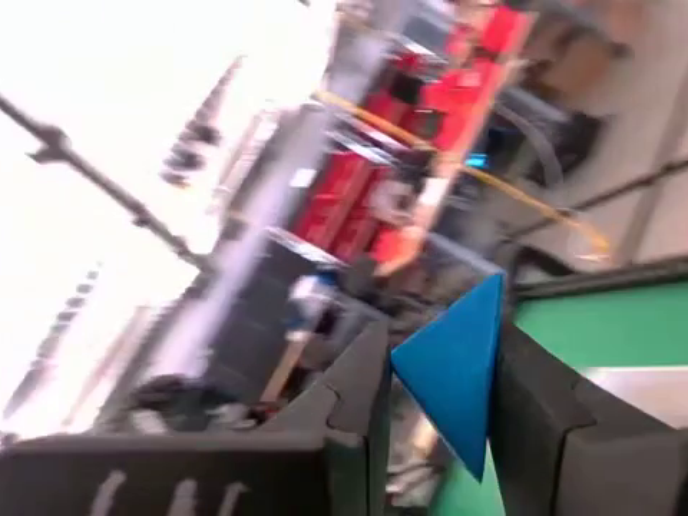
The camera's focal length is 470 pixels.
For the log: distance between the surface at (231,218) and the blue block at (453,369)? Give it in m. Tell me briefly. -> About 4.40 metres, straight-line.
depth of the blue block at (453,369)
Give it in m. Tell me briefly. -> Depth: 0.09 metres.
Which of the surface at (359,347) and the surface at (354,324) is at the greater distance from the camera? Tell me briefly. -> the surface at (354,324)
Compute the depth of the surface at (594,131) in camera coordinates. Give it in m. Tell me briefly. -> Looks like 2.77 metres.
Estimate how far the surface at (624,85) lies from the surface at (354,324) in the physical scene. Give it in m. Tell me briefly. -> It comes to 2.55 metres.
Tell me the distance from the camera to the surface at (624,85). Give it in m. Tell me briefly. -> It's about 2.81 metres away.
Which is the far one, the surface at (675,50) or the surface at (231,218)? Tell me briefly. -> The surface at (231,218), it's more distant.
I need to know: is the surface at (462,214) over 5 metres from the camera? True or false? -> false
